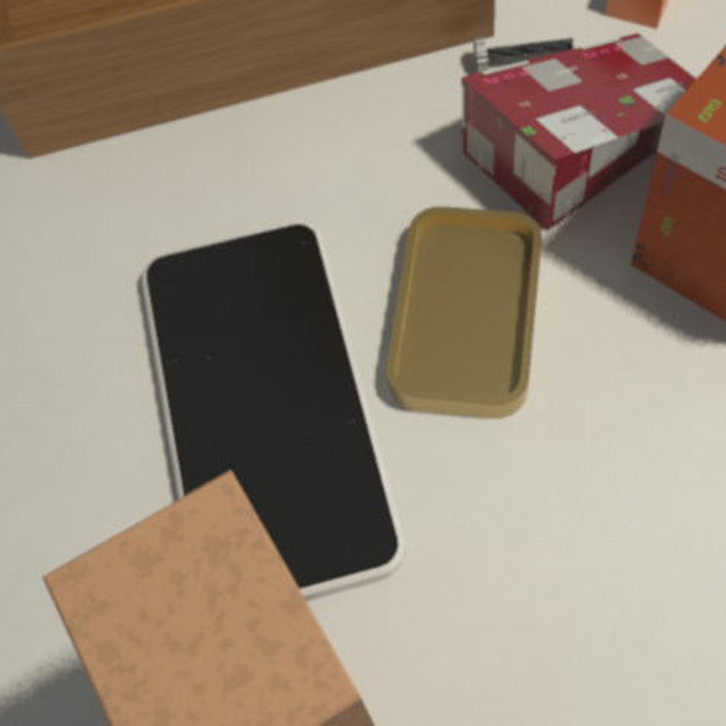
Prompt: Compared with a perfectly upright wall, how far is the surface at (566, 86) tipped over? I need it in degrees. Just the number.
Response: 66

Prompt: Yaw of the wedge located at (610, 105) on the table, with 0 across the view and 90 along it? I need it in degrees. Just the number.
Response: 38

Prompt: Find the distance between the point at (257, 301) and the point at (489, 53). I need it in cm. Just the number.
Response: 15.1

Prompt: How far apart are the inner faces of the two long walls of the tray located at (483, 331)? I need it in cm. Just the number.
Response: 4.5

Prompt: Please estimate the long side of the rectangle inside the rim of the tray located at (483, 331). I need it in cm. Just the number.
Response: 7.7

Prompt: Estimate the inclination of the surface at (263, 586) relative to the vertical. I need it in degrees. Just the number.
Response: 90

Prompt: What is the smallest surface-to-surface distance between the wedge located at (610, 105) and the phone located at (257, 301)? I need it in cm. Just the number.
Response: 7.0

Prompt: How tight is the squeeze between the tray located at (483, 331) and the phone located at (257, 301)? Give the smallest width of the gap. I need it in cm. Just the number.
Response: 0.9

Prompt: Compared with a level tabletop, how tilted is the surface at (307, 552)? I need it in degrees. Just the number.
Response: 0

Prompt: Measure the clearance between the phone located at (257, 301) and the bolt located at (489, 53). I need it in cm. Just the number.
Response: 10.3

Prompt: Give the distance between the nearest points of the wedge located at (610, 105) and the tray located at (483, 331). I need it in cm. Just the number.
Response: 0.6

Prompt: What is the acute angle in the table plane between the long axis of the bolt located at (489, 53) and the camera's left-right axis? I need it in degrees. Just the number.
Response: 5

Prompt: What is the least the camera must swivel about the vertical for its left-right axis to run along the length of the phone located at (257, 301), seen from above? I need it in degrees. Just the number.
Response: 76

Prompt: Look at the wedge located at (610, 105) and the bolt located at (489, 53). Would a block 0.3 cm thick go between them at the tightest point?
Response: yes

